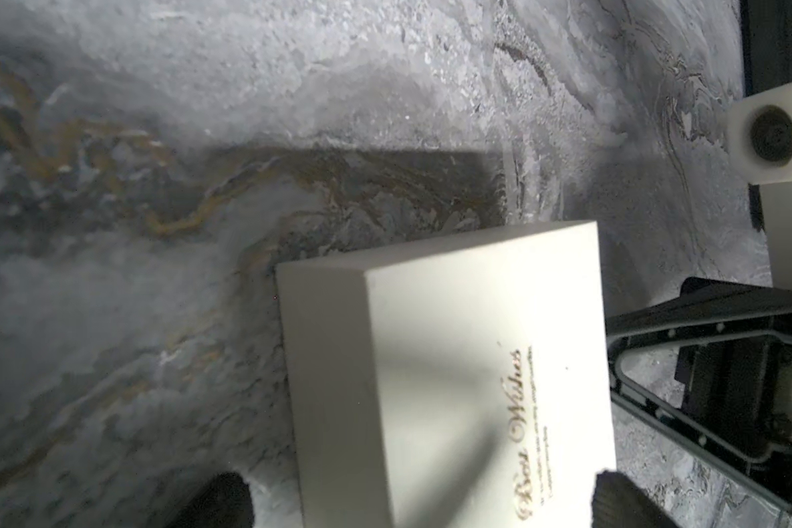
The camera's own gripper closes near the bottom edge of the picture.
I can touch the white sleeve @ 450,368 with my fingertips by moving 0.2 inches right, 0.9 inches up and 0.4 inches forward.
